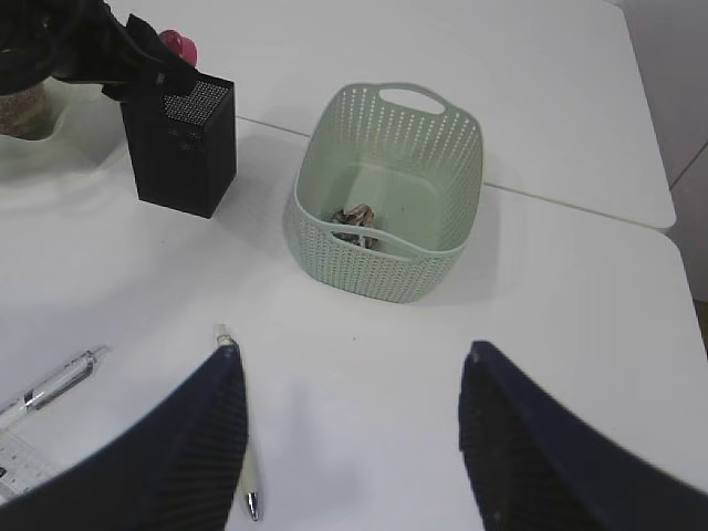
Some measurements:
Query: how should the end effector move to reach the pen at (253, 487), relative to itself
[mm]
Result: left: 62 mm, down: 223 mm, forward: 165 mm
Query: Determine if the end effector, advanced 140 mm along its pointing direction, would still be short of the green basket at (381, 266). True or false?
Result: true
Query: The gripper needs to line up with the green basket at (381, 266); what side-to-side move does that take (mm)?
Result: right: 30 mm
